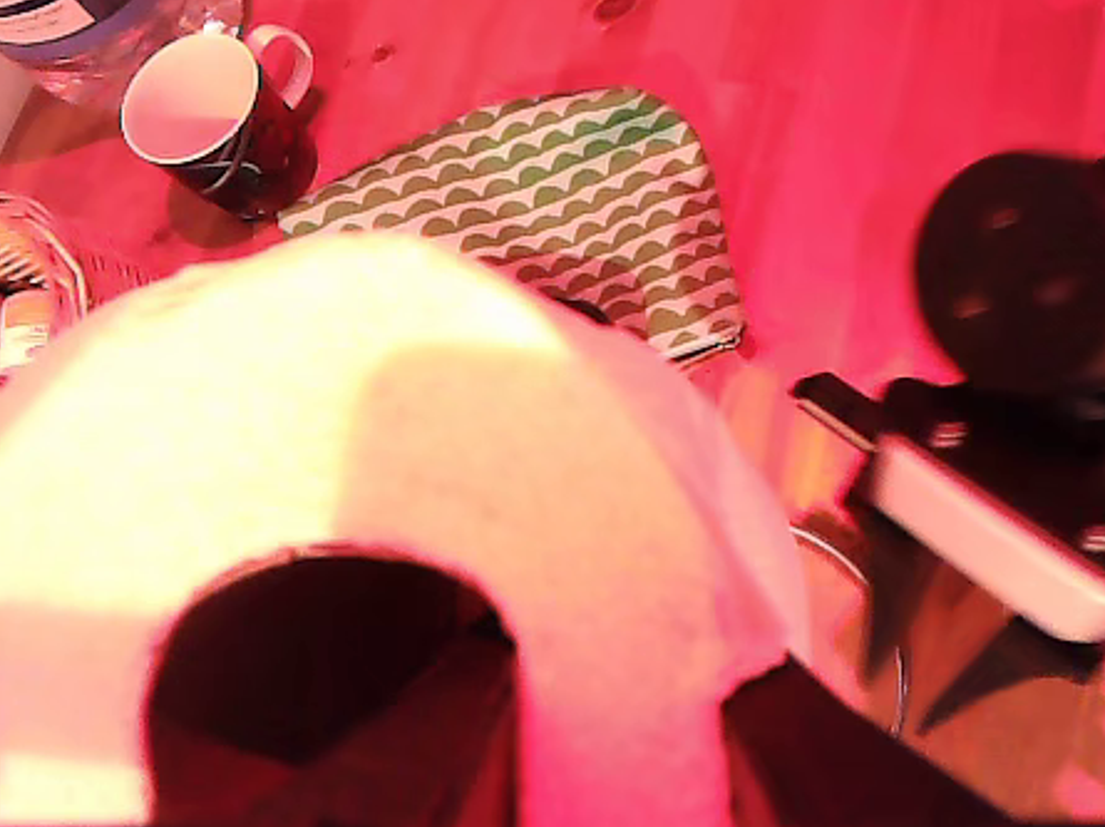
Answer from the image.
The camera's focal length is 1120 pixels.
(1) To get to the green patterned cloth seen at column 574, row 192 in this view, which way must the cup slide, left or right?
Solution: right
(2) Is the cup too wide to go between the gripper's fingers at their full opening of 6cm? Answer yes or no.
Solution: yes
